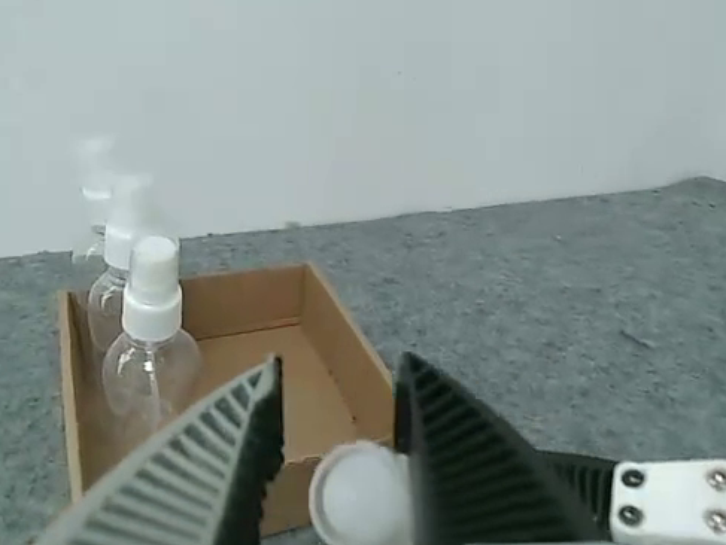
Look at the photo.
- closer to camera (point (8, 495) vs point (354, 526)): point (354, 526)
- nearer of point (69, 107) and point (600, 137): point (69, 107)
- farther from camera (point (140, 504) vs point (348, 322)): point (348, 322)
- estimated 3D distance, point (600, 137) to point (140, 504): 733 mm
